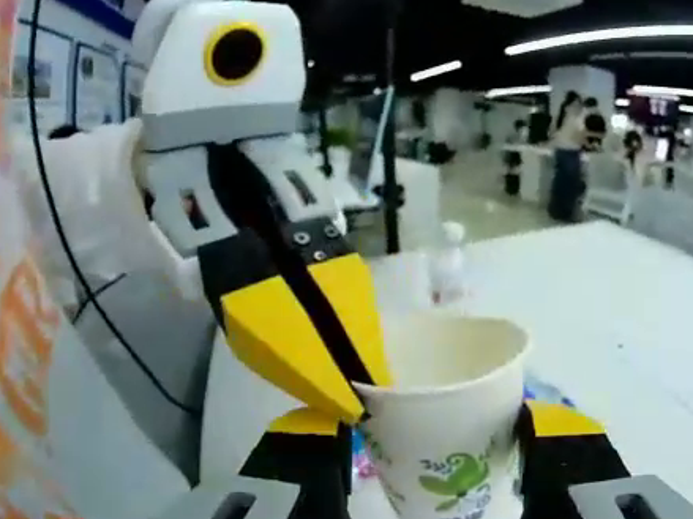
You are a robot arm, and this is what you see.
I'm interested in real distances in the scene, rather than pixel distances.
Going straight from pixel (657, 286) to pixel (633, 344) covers 26.6 centimeters.
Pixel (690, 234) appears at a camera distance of 60.5 centimeters.
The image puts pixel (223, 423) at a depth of 36.2 centimeters.
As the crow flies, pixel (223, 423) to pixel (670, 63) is 553.2 centimeters.
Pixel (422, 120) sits 464.2 centimeters from the camera.
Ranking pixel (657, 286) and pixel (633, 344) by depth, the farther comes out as pixel (657, 286).
